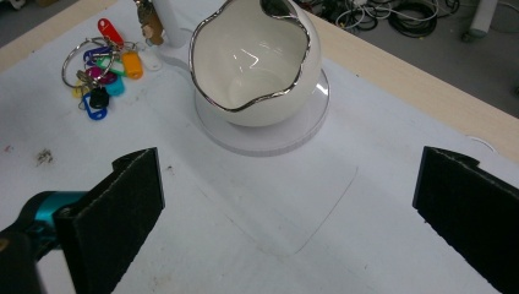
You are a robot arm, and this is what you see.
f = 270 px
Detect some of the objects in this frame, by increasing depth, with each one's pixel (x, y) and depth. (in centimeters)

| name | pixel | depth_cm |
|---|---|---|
| clear round plastic base | [283, 137] | 29.7 |
| white ceramic bowl | [256, 63] | 32.1 |
| colorful key tag ring | [94, 115] | 33.4 |
| colorful key tag ring | [116, 88] | 35.0 |
| colorful key tag ring | [105, 27] | 37.9 |
| black cable | [409, 27] | 126.5 |

